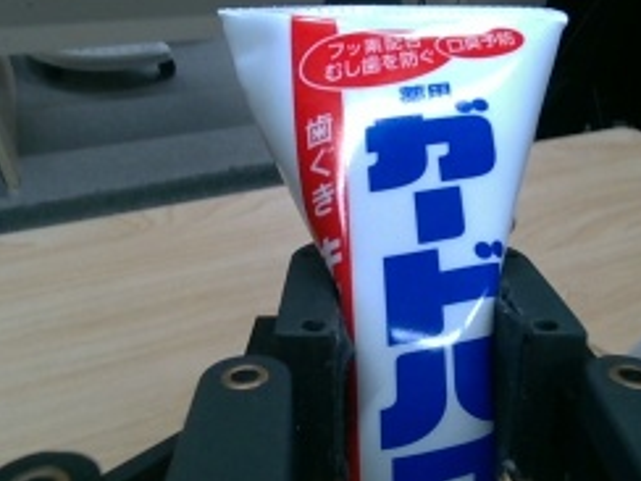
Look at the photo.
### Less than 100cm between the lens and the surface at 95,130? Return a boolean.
False

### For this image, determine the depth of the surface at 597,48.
1.215m

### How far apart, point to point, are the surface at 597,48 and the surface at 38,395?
1.280m

